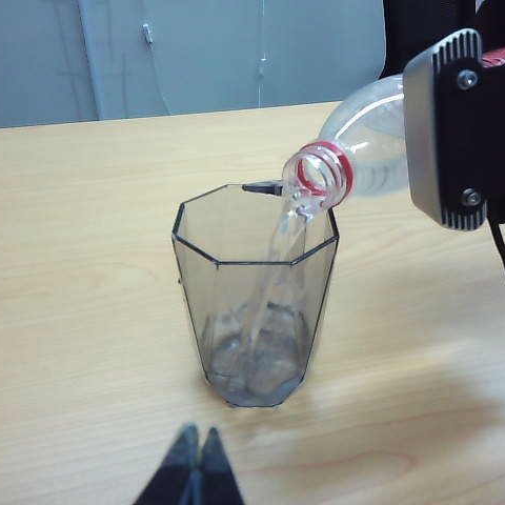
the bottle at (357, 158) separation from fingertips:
169mm.
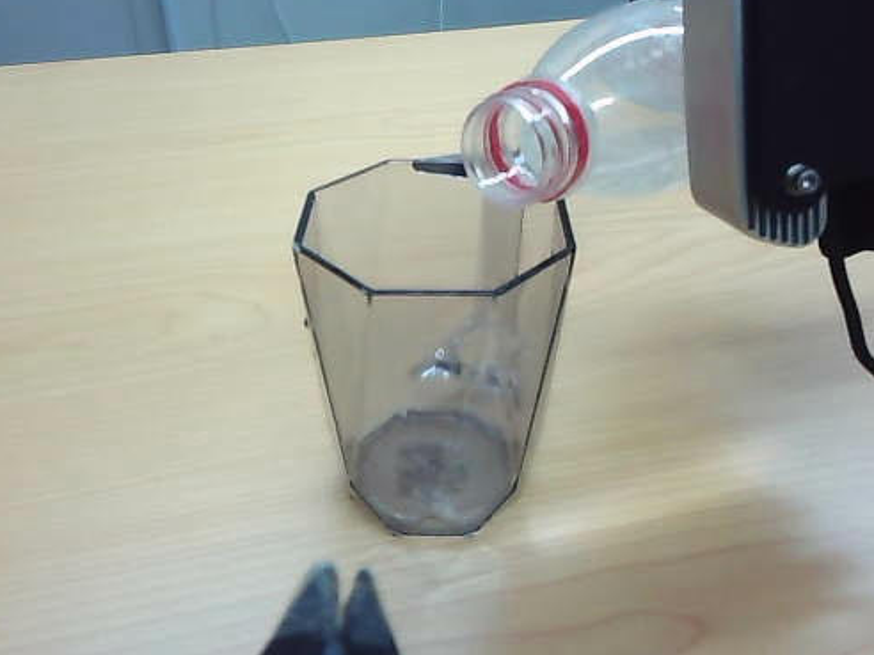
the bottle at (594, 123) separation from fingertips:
156mm.
